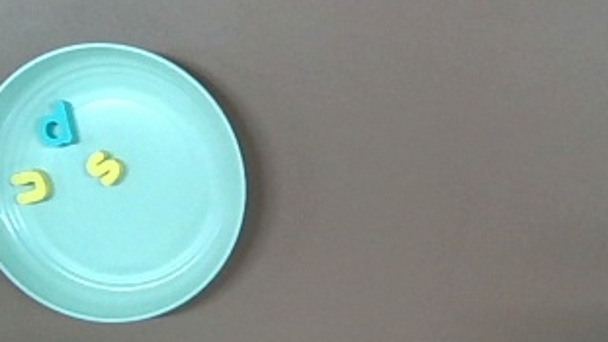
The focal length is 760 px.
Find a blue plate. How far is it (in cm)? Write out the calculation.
Pixel: (122, 251)
Opposite edges: (106, 43), (106, 321)
Size in the image = 321 - 43 = 278 px
Actual size ~ 19.8 cm
Distance from the camera = focal length * actual size / size in the image = 760 * 19.8 / 278 = 54.1 cm
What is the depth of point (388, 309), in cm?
56.0
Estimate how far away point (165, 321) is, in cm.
56.5
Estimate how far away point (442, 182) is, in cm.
54.8
